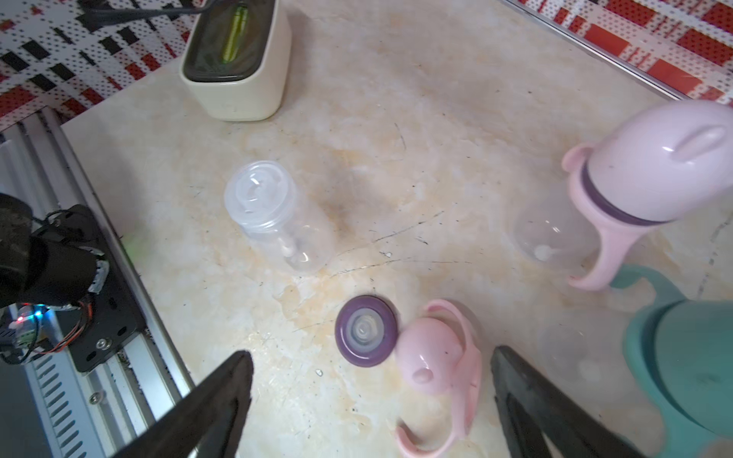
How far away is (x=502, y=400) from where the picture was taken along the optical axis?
0.089 m

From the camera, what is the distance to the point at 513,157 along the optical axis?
36.1 centimetres

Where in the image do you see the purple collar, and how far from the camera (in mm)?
(365, 329), 262 mm

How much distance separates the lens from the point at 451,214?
1.094ft

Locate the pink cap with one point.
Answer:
(432, 357)

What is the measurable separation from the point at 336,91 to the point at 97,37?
1.289 ft

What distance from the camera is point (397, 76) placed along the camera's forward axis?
16.43 inches

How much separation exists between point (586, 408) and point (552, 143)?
11.98 inches

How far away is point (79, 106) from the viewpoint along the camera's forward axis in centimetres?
44.8

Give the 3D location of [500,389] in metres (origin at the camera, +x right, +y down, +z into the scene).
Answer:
(0.047, 0.054, 0.091)

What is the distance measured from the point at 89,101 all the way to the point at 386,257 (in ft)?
1.922

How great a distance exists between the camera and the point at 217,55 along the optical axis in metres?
0.345

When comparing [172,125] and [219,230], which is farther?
[172,125]

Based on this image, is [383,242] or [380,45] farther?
[380,45]

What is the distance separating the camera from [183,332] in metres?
0.293

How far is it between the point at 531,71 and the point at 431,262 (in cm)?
34.5

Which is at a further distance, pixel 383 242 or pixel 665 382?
pixel 383 242

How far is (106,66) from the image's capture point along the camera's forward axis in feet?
1.439

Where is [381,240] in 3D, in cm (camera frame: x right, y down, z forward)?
(1.6, 1.8, 32.3)

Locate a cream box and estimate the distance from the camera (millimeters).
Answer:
[238, 99], 351 millimeters
